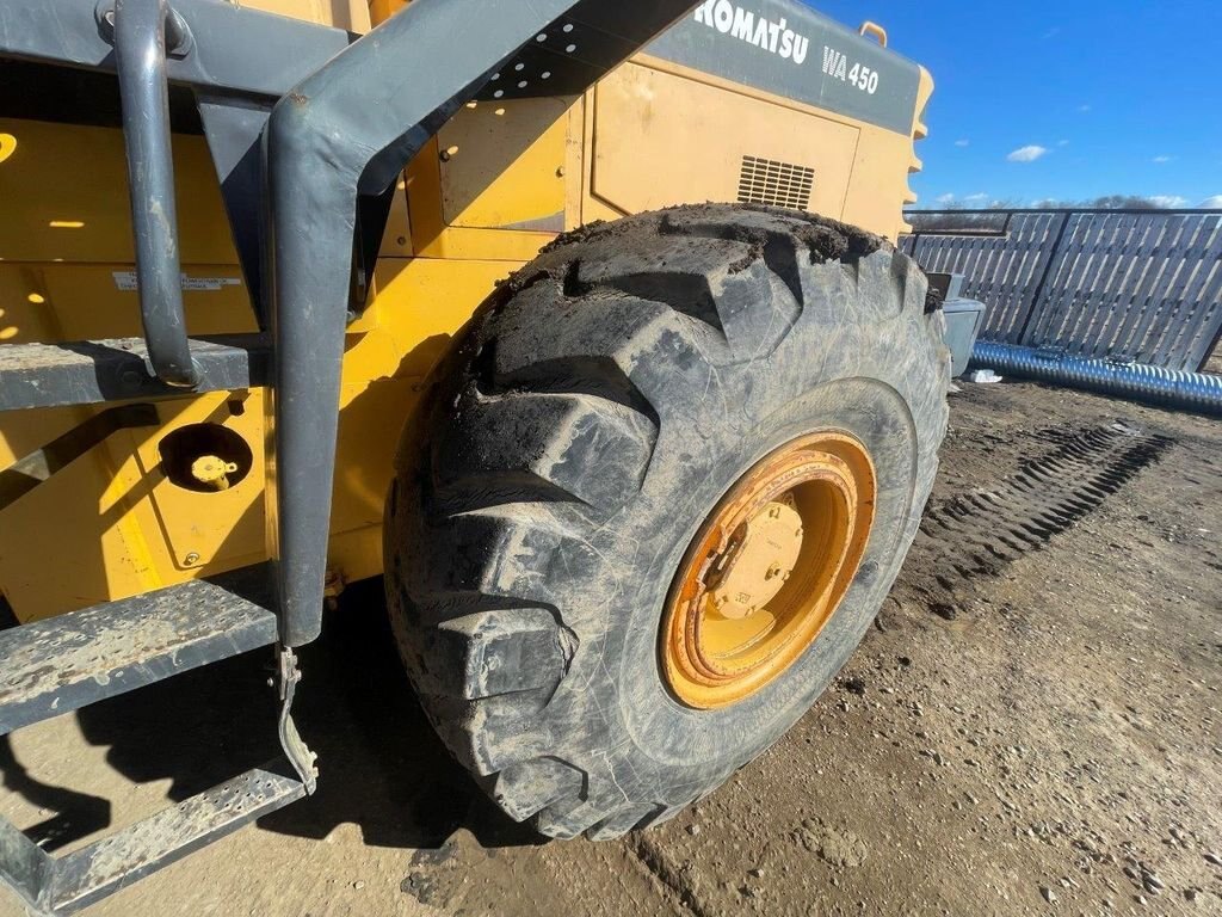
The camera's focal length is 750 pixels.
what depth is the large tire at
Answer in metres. 1.62 m
